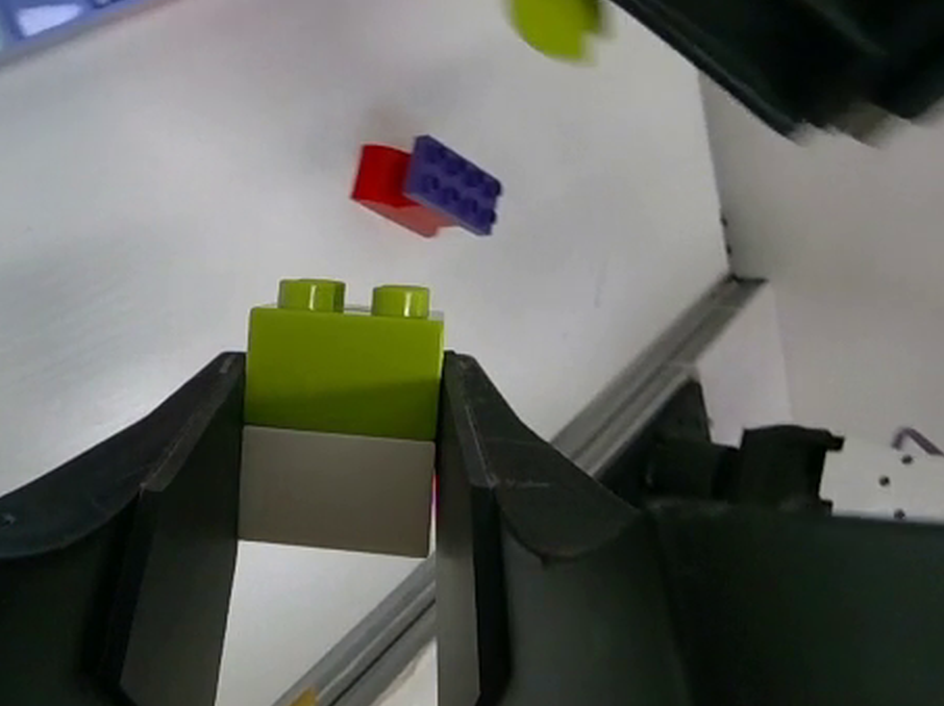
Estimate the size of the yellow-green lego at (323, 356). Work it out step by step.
True span ~ 3.1 cm
Endpoints: (249, 351), (440, 364)
Span in the image = sqrt((440 - 249)**2 + (364 - 351)**2) = 191 px
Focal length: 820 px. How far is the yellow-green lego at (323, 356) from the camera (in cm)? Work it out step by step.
Distance = focal length * true span / span in the image = 820 * 3.1 / 191 = 13.3 cm
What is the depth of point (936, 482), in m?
0.491
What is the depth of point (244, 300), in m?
0.389
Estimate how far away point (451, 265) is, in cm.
49.2
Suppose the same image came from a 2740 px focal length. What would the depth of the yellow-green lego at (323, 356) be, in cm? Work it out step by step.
Distance = focal length * true span / span in the image = 2740 * 3.1 / 191 = 44.5 cm
